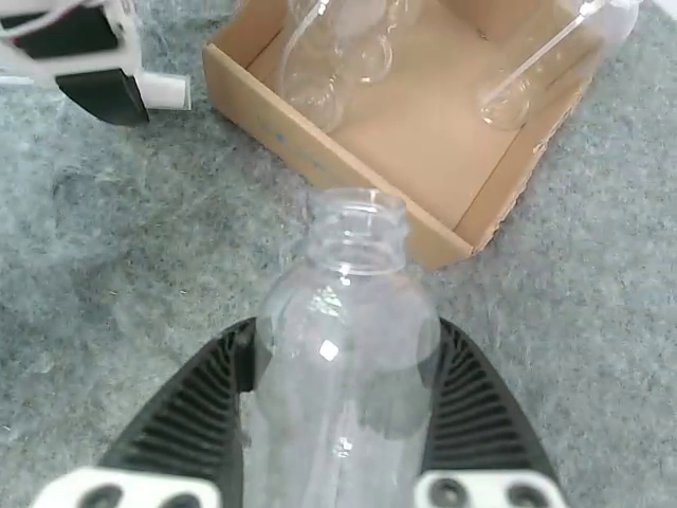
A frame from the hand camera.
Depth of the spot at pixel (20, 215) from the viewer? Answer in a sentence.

In this image, the depth of the spot at pixel (20, 215) is roughly 237 mm.

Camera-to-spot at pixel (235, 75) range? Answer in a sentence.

Measured from the camera, the spot at pixel (235, 75) is 220 mm away.

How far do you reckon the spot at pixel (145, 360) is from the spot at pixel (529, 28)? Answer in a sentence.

The estimated distance from the spot at pixel (529, 28) to the spot at pixel (145, 360) is 285 mm.

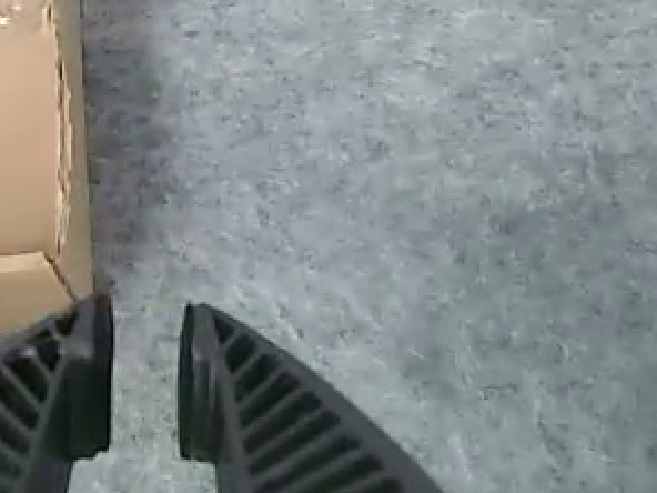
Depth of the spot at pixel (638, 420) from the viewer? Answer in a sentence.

In this image, the depth of the spot at pixel (638, 420) is roughly 269 mm.

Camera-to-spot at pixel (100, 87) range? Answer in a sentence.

Measured from the camera, the spot at pixel (100, 87) is 308 mm away.

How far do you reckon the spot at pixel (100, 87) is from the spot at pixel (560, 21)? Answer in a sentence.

The estimated distance from the spot at pixel (560, 21) to the spot at pixel (100, 87) is 144 mm.

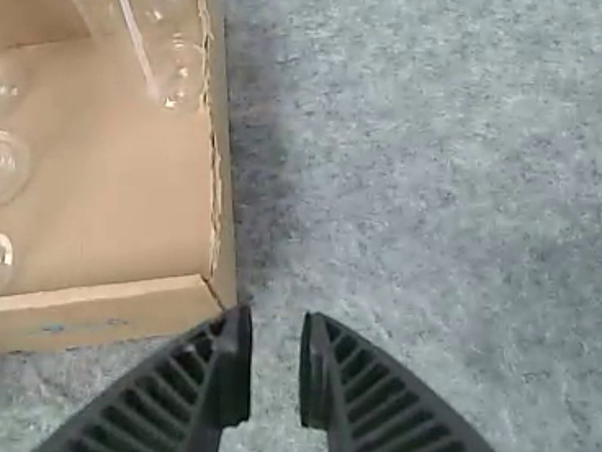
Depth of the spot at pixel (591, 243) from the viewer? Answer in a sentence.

In this image, the depth of the spot at pixel (591, 243) is roughly 278 mm.

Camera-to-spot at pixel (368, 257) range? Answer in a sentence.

Measured from the camera, the spot at pixel (368, 257) is 290 mm away.

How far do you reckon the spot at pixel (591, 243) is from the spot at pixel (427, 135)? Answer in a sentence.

The estimated distance from the spot at pixel (427, 135) to the spot at pixel (591, 243) is 79 mm.

